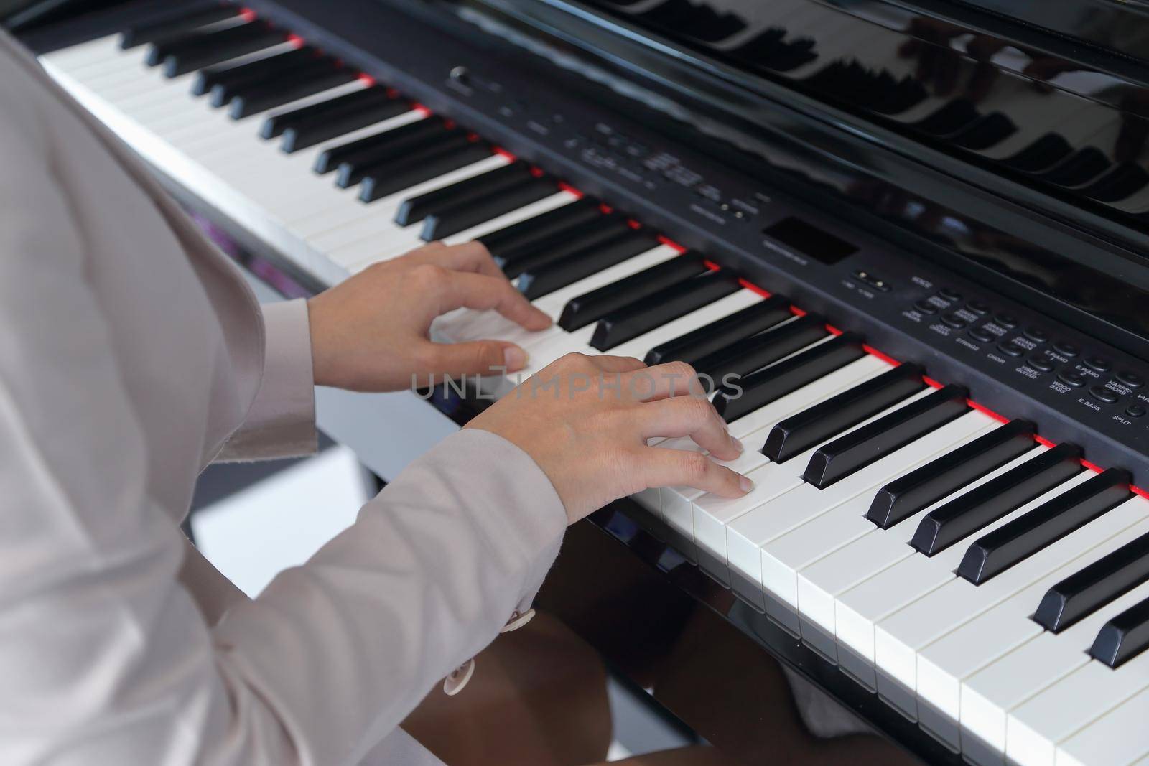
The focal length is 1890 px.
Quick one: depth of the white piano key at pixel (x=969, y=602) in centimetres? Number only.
75.1
